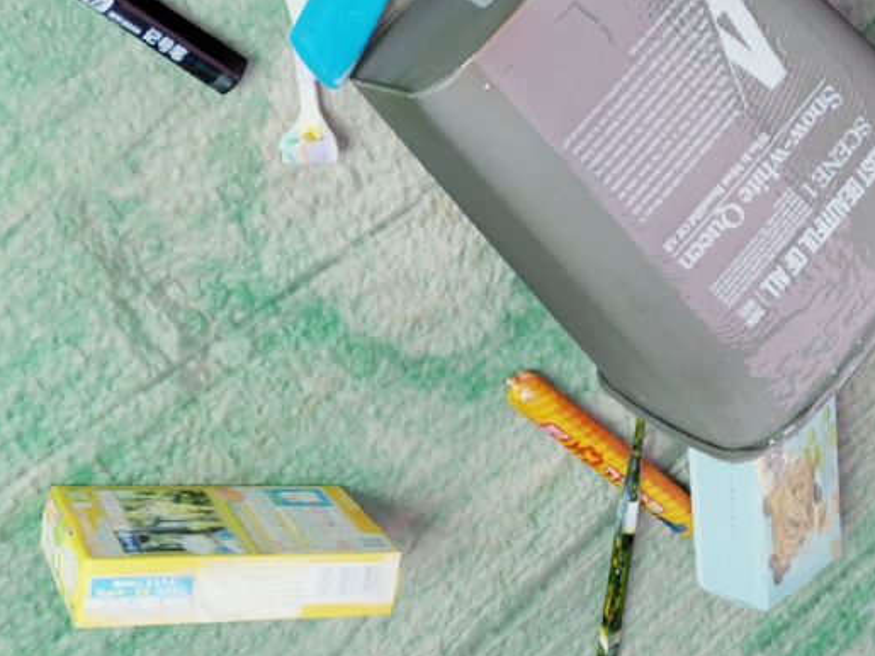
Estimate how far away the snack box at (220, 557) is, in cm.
69.4
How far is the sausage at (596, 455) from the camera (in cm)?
83.1
